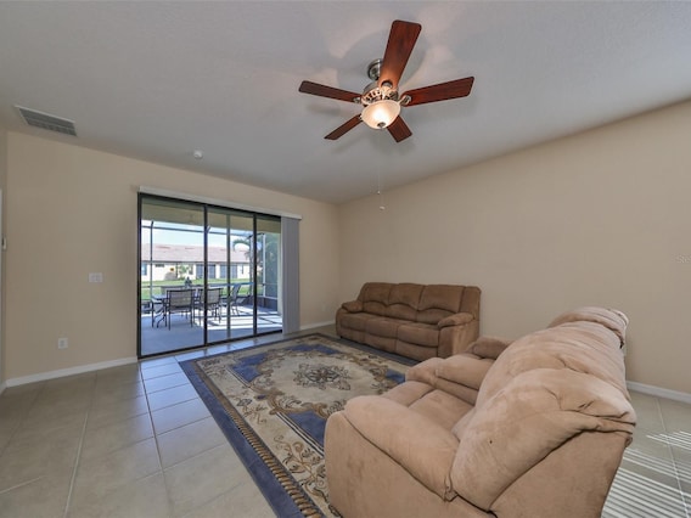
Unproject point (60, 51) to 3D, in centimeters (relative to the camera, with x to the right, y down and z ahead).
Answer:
(-197, -143, 174)

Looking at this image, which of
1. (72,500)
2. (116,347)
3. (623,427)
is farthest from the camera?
(116,347)

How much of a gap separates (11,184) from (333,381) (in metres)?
4.08

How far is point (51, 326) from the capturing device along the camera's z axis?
2892mm

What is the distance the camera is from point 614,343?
127cm

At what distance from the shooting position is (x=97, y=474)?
5.09 feet

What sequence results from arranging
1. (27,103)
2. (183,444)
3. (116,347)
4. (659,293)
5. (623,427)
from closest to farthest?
(623,427)
(183,444)
(27,103)
(659,293)
(116,347)

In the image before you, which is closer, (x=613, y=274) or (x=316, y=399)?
(x=316, y=399)

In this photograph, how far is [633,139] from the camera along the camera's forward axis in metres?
2.89

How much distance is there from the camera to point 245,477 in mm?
1591

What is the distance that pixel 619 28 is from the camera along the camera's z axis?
1.81m

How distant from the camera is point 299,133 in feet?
9.64

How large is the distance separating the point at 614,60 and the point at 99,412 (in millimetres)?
4899

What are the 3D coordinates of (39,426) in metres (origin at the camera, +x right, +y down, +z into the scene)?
(-2.41, 1.31, 1.98)

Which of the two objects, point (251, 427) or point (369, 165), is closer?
point (251, 427)

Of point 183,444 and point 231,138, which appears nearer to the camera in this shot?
point 183,444

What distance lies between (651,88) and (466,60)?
5.72ft

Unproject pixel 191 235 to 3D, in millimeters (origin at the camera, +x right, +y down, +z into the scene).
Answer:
(-2564, -391, 4306)

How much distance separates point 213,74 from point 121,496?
9.20 ft

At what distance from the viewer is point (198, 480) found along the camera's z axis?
155 cm

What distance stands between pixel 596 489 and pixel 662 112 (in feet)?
12.1

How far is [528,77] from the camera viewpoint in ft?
7.20

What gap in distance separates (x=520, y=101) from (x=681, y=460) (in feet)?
9.32
